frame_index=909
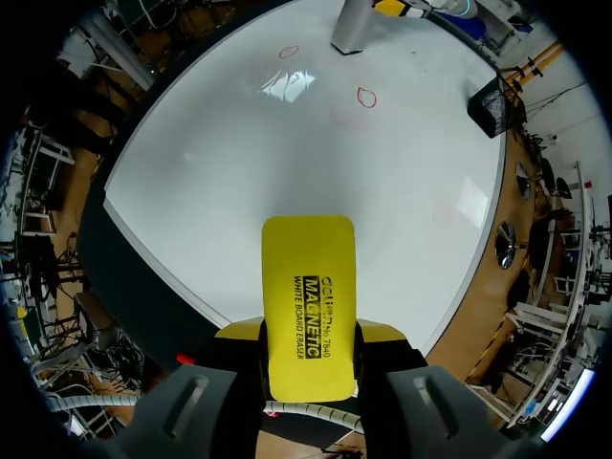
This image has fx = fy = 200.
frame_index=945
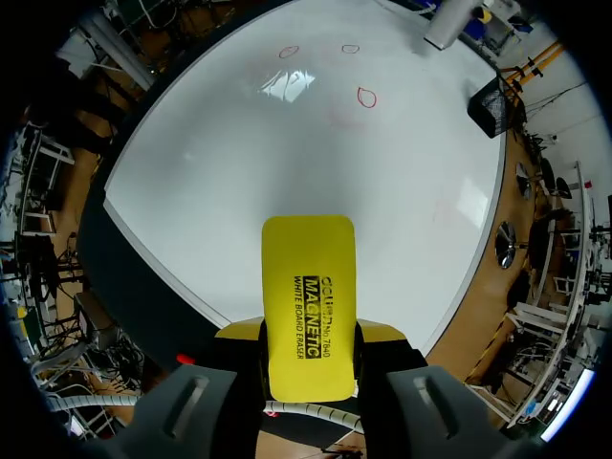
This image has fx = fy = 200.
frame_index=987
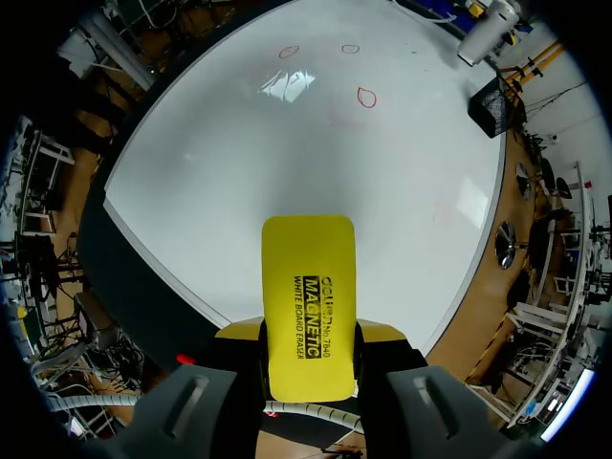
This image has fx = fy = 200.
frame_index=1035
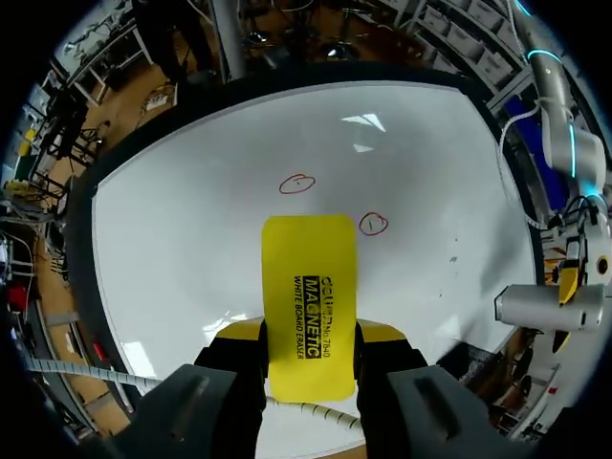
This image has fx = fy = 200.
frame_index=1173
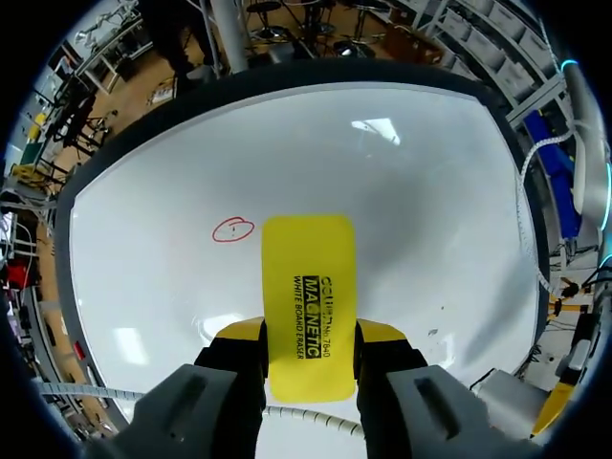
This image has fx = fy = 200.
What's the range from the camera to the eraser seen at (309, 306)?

8.9 centimeters.

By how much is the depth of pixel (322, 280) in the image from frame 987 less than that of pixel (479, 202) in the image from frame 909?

13.5 centimeters.

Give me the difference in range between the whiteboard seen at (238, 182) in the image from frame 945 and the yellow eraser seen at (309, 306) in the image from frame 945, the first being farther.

12.9 centimeters.

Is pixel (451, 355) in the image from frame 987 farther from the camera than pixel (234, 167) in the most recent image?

Yes.

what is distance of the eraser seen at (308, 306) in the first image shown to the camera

8.9 centimeters.

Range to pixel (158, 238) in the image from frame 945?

21.3 centimeters.

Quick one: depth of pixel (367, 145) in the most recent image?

20.4 centimeters.

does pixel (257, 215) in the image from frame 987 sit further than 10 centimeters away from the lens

Yes.

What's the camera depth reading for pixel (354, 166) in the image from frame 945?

22.1 centimeters.

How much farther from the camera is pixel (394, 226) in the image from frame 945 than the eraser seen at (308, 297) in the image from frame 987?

13.1 centimeters.

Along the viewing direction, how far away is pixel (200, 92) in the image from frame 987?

22.0 centimeters.

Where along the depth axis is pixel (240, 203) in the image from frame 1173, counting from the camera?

19.0 centimeters.

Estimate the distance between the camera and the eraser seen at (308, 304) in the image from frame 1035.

8.9 centimeters.

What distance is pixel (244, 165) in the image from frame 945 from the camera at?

21.8 centimeters.

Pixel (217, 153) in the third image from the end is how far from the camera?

21.8 centimeters.

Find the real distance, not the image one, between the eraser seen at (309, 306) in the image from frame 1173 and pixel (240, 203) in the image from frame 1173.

13.8 centimeters.

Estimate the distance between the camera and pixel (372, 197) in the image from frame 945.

22.1 centimeters.

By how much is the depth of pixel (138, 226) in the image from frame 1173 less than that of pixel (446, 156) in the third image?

4.4 centimeters.

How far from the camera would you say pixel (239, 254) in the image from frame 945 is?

21.5 centimeters.

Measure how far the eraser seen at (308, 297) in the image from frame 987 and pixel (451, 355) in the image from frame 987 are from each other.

33.3 centimeters.

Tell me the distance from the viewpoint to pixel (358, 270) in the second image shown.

21.8 centimeters.

